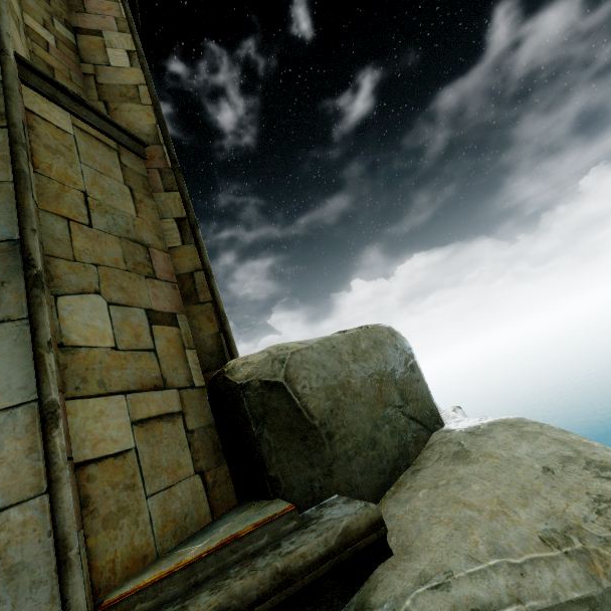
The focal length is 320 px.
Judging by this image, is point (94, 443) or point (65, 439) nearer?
point (65, 439)

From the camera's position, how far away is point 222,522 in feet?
8.40

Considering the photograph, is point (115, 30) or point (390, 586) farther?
point (115, 30)

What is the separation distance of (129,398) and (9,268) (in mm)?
1235

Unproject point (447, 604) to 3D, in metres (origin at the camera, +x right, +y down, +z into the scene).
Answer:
(0.69, 1.46, 1.56)

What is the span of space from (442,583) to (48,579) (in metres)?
2.02

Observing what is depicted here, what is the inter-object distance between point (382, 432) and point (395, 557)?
1.14m

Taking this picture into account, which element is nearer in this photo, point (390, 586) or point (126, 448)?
point (390, 586)

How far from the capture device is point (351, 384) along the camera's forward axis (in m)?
3.08

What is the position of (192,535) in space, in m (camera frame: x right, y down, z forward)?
(-0.89, 1.81, 2.53)

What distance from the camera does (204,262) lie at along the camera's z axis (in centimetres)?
397

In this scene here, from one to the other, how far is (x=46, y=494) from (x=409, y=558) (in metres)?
2.12

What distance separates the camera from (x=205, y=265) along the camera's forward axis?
3.96m

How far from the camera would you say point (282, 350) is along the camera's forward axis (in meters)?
3.01

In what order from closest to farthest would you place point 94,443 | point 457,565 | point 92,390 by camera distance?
point 457,565 → point 94,443 → point 92,390

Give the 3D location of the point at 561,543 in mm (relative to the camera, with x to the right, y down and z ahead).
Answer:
(1399, 1301, 1749)

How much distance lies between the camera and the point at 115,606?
179 centimetres

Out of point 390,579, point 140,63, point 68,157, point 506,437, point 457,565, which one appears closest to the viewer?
point 457,565

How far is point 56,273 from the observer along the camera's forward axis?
258cm

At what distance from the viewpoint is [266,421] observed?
2.75 meters

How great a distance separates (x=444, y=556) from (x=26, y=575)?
2.22 metres

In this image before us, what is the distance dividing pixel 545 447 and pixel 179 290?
381 cm

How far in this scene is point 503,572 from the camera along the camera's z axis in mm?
1640
